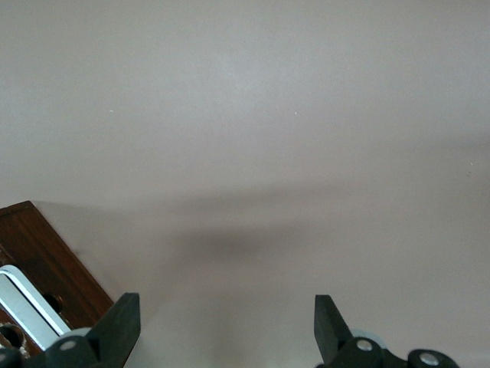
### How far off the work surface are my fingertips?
approx. 391 millimeters

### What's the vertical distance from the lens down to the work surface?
approx. 536 millimeters

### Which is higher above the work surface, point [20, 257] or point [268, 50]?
point [20, 257]

